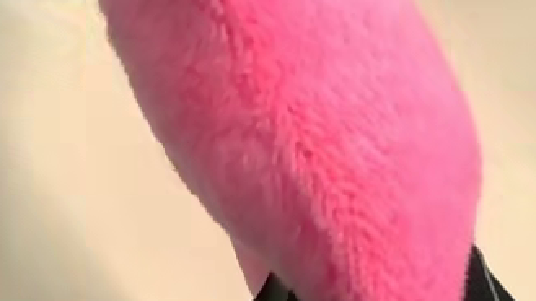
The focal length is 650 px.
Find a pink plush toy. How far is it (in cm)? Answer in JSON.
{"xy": [300, 96], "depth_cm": 6.0}
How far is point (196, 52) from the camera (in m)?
0.062
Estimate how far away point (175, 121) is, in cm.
6.4
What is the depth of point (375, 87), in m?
0.062
